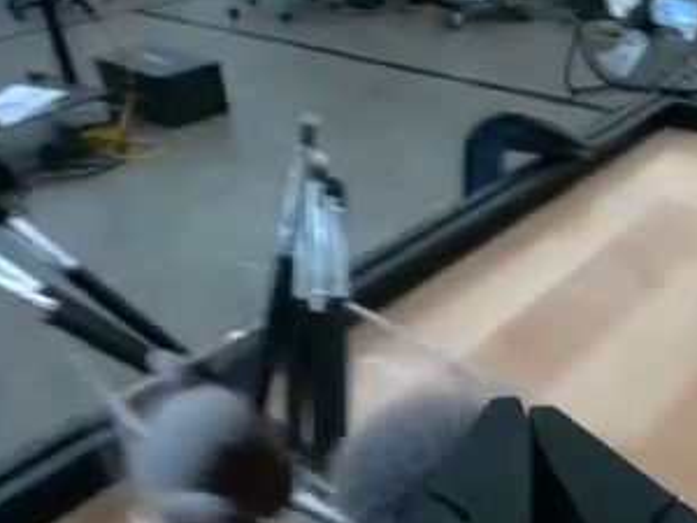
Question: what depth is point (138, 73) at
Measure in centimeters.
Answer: 325 centimeters

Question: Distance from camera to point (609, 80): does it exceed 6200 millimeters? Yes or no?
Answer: no

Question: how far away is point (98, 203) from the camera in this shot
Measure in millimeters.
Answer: 2615 millimeters

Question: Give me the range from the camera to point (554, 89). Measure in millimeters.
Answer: 3140 millimeters

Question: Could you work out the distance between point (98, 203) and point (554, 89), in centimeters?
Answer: 183 centimeters

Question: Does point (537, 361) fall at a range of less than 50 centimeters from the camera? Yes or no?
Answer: yes

